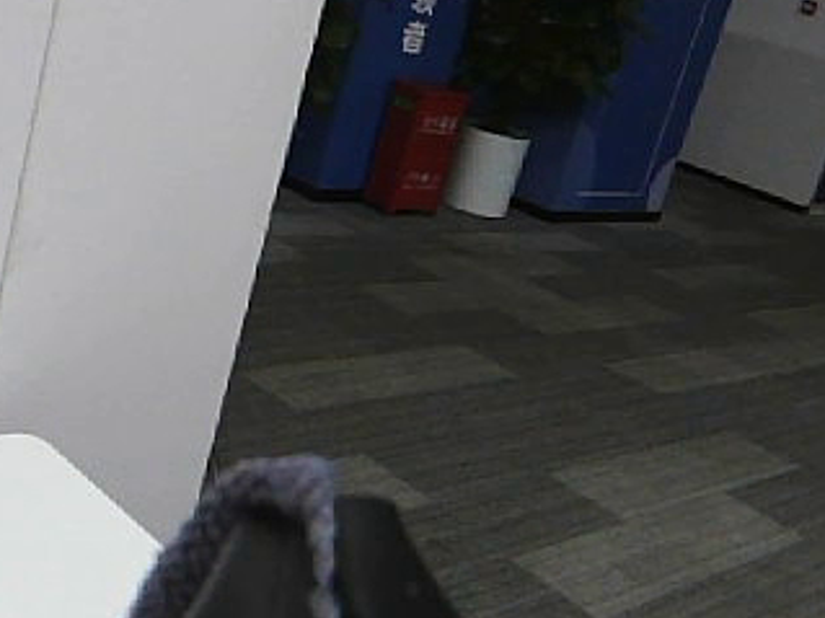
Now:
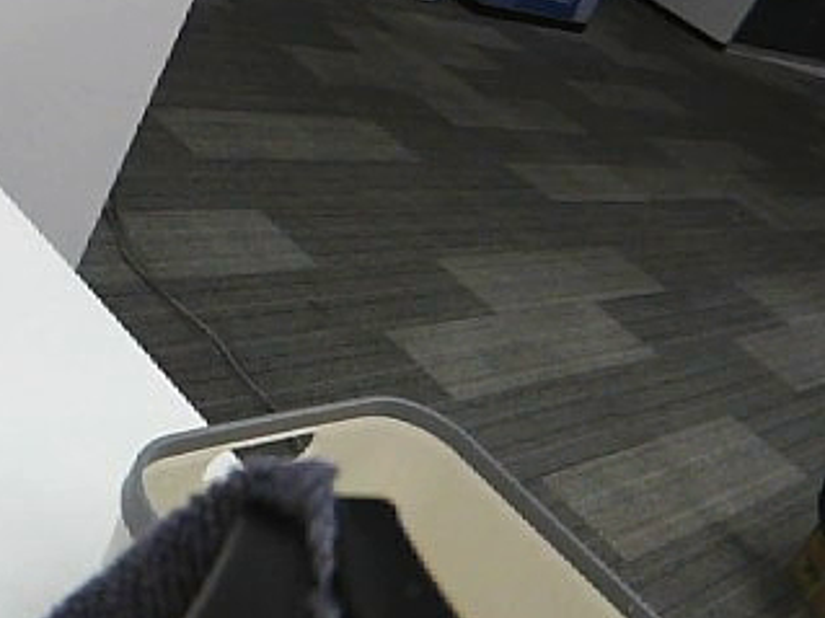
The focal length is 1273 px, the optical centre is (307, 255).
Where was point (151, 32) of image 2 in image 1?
[220, 311]
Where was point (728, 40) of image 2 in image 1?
[808, 202]
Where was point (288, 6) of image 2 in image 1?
[363, 248]
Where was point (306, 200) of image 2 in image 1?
[410, 436]
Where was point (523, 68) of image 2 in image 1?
[606, 266]
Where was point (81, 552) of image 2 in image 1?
out of view
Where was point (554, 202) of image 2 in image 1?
[662, 395]
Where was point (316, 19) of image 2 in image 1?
[393, 256]
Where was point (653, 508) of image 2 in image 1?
out of view
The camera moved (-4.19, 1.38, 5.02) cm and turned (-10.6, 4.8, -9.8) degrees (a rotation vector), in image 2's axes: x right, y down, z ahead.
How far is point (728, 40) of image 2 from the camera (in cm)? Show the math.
Same point in image 1: (808, 202)
Lens distortion: small
Without the rotation = (808, 202) rotated by (10.6, -4.8, 9.8) degrees = (718, 45)
Parallax in x = 718 - 728 = -10 px
Pixels from centre = 718 - 307 = 411 px
Depth = (focal length * move right - pixels from centre * move ahead) / parallax = (1273 * (-4.19) - 411 * 5.02) / (-10) = (-5333.87 - 2063.22) / (-10) = -7397.09 / (-10) = 739.7 cm
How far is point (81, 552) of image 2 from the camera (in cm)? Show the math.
Same point in image 1: out of view, so can't triangulate
Depth ~ 85.4 cm
